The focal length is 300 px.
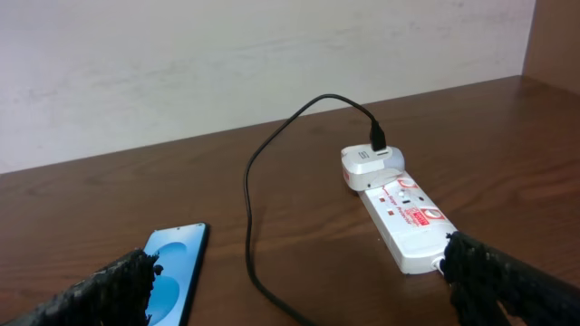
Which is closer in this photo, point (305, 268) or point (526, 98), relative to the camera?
point (305, 268)

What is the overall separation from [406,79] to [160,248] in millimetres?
533

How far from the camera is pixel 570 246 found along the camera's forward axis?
0.265 m

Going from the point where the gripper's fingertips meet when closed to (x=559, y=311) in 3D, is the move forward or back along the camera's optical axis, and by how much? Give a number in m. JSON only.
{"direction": "back", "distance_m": 0.038}

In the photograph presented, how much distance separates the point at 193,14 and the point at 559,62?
2.173 feet

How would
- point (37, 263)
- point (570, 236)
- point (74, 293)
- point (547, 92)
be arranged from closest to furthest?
point (74, 293)
point (570, 236)
point (37, 263)
point (547, 92)

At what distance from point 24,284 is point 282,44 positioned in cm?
49.9

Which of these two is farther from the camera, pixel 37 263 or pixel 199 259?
pixel 37 263

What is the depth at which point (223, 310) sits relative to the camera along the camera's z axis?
0.867 ft

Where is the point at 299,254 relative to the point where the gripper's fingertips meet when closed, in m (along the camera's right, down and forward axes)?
(0.013, 0.061, 0.212)

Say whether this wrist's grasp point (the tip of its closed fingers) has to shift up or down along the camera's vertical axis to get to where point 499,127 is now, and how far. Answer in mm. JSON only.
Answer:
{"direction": "up", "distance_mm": 89}

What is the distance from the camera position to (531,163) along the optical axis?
0.372m

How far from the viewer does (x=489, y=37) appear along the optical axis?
22.33 inches

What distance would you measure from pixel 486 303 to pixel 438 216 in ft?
0.770

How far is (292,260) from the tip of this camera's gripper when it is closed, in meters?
0.217

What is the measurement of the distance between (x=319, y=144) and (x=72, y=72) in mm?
462

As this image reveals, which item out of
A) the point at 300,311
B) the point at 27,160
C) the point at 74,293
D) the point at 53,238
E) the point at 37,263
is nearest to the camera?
the point at 74,293

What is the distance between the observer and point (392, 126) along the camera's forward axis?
0.508 m

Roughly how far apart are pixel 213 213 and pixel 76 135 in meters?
0.402

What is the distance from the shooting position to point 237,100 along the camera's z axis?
0.579 meters

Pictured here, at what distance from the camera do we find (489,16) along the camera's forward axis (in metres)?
0.549

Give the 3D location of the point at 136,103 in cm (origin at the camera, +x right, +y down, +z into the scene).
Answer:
(-29.1, -11.2, 56.4)

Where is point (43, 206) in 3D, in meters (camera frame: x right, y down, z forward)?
(-0.389, 0.071, 0.463)

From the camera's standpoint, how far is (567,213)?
0.975ft

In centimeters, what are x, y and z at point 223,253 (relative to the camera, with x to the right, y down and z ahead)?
(-7.0, 10.0, 32.2)

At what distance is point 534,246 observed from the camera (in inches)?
10.66
